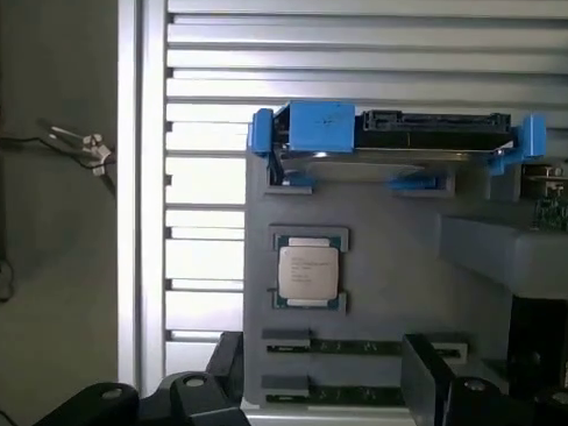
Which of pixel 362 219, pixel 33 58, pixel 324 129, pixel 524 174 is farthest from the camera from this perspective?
pixel 33 58

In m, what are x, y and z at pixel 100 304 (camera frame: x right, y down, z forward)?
(-0.478, 0.238, 1.189)

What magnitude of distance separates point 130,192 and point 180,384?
0.269m

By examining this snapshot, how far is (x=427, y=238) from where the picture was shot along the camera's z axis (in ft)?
1.101

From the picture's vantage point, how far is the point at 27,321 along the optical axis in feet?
3.944

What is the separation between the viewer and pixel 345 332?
340mm

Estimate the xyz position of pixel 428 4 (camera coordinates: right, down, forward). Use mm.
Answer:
(107, -154, 336)

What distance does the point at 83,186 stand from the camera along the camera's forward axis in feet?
3.862

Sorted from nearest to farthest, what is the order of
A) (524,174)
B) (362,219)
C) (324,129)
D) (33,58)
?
(324,129)
(524,174)
(362,219)
(33,58)

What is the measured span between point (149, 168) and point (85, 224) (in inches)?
36.71

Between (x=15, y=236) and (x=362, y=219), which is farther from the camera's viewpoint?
(x=15, y=236)

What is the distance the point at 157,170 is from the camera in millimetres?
346

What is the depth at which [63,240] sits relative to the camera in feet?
3.893

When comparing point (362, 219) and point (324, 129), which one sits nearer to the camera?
point (324, 129)

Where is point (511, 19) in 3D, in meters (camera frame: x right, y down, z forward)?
(0.167, -0.142, 0.334)

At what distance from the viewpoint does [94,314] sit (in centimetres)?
119.2

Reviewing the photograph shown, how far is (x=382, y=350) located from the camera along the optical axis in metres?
0.333

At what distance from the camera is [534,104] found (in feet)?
1.107

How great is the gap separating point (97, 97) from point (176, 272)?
3.083 feet

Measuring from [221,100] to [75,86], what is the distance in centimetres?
95.6

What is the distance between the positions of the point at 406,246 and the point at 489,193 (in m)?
0.071

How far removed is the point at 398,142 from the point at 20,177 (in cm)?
123.7

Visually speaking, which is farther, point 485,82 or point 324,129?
point 485,82
